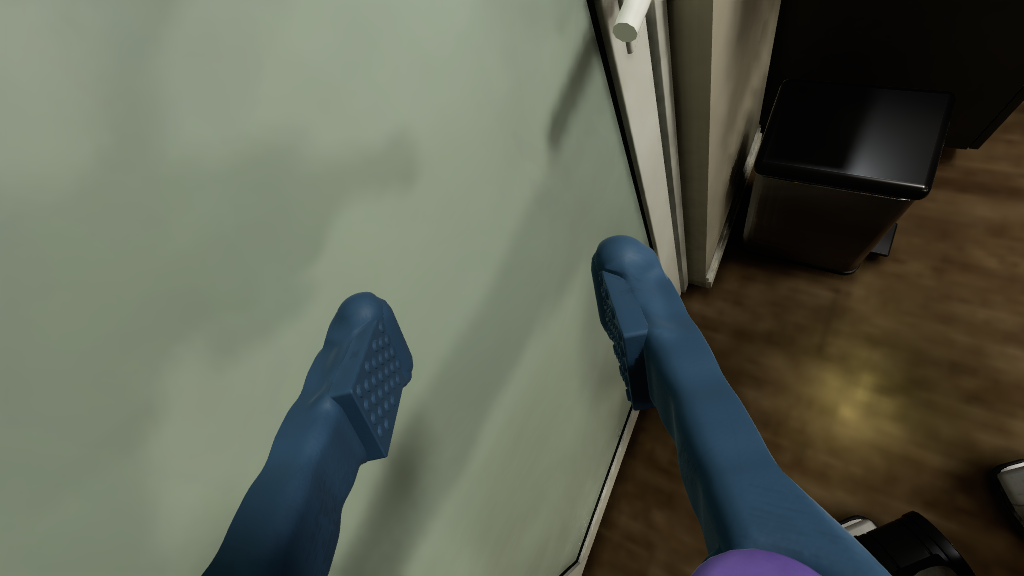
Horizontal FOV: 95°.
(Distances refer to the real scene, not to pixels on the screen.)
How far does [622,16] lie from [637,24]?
0.034 feet

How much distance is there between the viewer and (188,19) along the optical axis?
0.495 feet

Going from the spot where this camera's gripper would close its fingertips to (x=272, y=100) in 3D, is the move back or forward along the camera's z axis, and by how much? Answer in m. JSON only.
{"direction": "forward", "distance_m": 0.046}

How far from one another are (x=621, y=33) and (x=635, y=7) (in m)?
0.016

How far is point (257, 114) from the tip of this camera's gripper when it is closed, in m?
0.124

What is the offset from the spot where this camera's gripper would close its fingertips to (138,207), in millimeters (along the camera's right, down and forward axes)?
(-116, -33, 18)

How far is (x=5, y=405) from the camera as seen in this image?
0.455ft

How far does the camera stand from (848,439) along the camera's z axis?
1095 mm

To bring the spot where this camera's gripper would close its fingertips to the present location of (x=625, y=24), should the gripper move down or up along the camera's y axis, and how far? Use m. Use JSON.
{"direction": "up", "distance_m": 0.166}

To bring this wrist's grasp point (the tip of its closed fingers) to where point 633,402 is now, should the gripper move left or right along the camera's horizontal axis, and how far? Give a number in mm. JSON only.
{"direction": "right", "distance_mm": 31}

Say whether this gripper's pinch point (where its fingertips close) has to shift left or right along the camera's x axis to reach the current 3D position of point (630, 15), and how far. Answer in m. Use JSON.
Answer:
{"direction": "right", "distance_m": 0.076}

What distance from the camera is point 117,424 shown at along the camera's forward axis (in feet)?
0.546

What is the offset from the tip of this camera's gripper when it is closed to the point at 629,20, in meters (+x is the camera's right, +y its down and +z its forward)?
(0.075, -0.168, 0.151)

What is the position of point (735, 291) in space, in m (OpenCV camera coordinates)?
(0.601, 0.009, 1.278)

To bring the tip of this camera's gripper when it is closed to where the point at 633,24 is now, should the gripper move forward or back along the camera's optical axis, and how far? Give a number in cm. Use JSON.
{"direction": "forward", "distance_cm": 15.2}

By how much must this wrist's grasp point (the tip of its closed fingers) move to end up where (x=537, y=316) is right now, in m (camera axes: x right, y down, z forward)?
(0.030, 0.022, 0.342)

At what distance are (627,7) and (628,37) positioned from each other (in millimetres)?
16

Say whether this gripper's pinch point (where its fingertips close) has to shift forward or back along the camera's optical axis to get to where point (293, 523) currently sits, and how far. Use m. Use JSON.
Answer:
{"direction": "back", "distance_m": 0.056}

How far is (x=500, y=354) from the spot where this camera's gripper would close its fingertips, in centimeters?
29.6

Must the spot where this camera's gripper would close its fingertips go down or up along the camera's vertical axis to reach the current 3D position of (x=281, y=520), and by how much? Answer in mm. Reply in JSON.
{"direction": "down", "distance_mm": 31}
